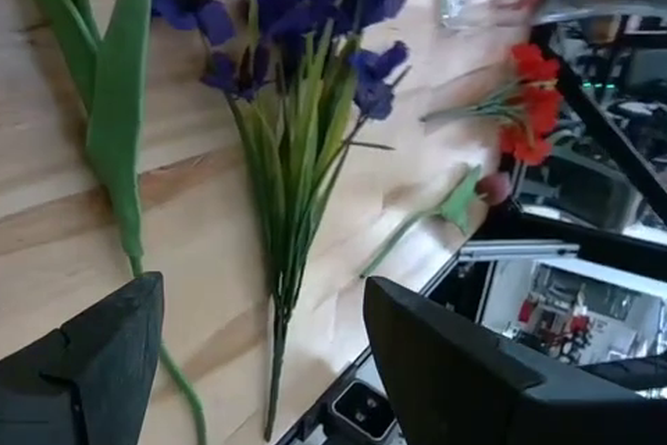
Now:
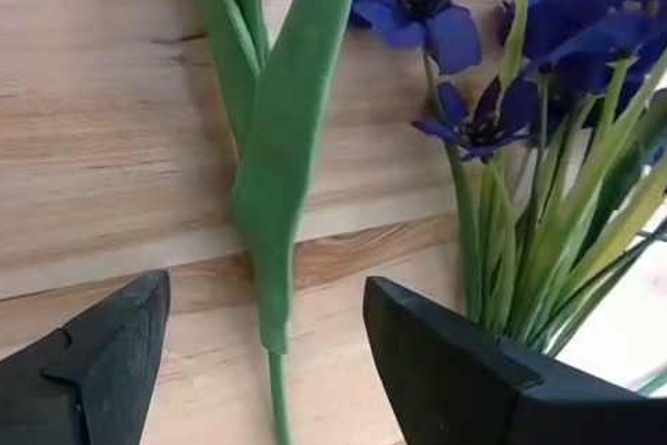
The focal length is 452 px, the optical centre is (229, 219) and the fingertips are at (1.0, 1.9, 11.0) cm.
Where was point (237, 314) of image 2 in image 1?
[102, 235]
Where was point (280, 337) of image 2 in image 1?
[136, 244]
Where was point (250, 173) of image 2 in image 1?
[99, 126]
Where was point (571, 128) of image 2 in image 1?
[298, 81]
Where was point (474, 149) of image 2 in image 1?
[241, 93]
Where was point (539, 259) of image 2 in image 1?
[294, 169]
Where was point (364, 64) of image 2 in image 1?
[160, 42]
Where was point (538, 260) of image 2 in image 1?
[294, 170]
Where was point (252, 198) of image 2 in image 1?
[102, 145]
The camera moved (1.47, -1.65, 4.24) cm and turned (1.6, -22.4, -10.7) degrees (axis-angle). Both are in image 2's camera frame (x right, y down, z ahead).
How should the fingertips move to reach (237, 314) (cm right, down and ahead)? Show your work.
In image 1: (102, 235)
Lens distortion: small
With the camera's turn undone = (102, 235) rotated by (-1.6, 22.4, 10.7) degrees = (279, 240)
Shift in y = 240 - 314 = -74 px
Pixels from centre = 240 - 219 = 21 px
Depth = (focal length * move down - pixels from centre * move ahead) / shift = (452 * (-1.65) - 21 * 4.24) / (-74) = (-745.8 - 89.04) / (-74) = -834.84 / (-74) = 11.3 cm
Right of the camera = (x - centre x) * depth / focal length = (237 - 229) * 11.3 / 452 = 0.2 cm
Down from the camera = (y - centre y) * depth / focal length = (314 - 219) * 11.3 / 452 = 2.4 cm
Offset = (right, down, depth) - fingertips = (0.2, 2.4, 11.3) - (1.0, 1.9, 11.0) = (-0.8, 0.5, 0.3) cm
Between the fingers? yes
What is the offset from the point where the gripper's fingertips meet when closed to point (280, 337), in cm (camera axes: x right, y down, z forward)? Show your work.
In image 1: (136, 244)
Lens distortion: small
With the camera's turn undone = (136, 244) rotated by (-1.6, 22.4, 10.7) degrees = (310, 256)
Shift in y = 256 - 337 = -81 px
Pixels from centre = 256 - 219 = 37 px
Depth = (focal length * move down - pixels from centre * move ahead) / shift = (452 * (-1.65) - 37 * 4.24) / (-81) = (-745.8 - 156.88) / (-81) = -902.68 / (-81) = 11.1 cm
Right of the camera = (x - centre x) * depth / focal length = (280 - 229) * 11.1 / 452 = 1.3 cm
Down from the camera = (y - centre y) * depth / focal length = (337 - 219) * 11.1 / 452 = 2.9 cm
Offset = (right, down, depth) - fingertips = (1.3, 2.9, 11.1) - (1.0, 1.9, 11.0) = (0.3, 1.0, 0.1) cm
Between the fingers? yes
